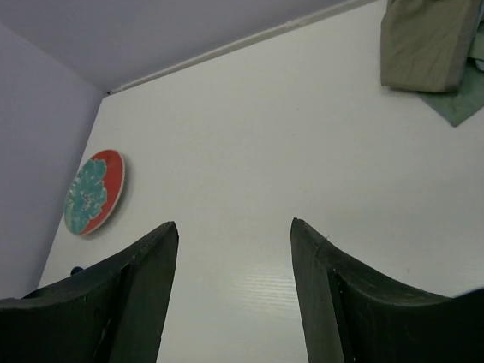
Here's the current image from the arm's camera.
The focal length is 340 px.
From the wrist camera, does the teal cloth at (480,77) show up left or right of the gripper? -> right
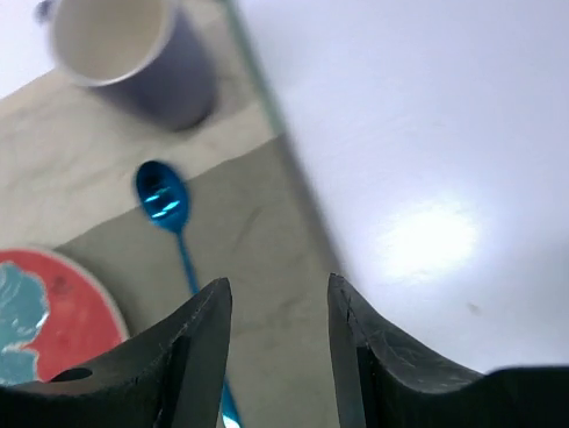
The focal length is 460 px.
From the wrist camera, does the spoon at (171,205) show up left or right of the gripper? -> left
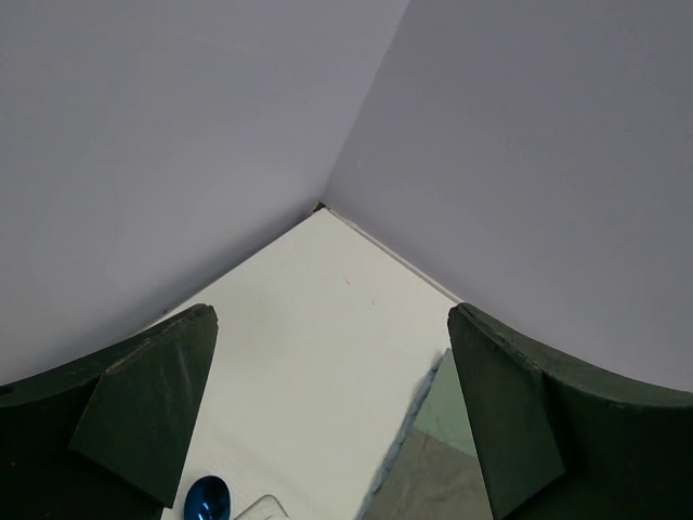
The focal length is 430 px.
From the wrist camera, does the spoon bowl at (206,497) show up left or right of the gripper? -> left
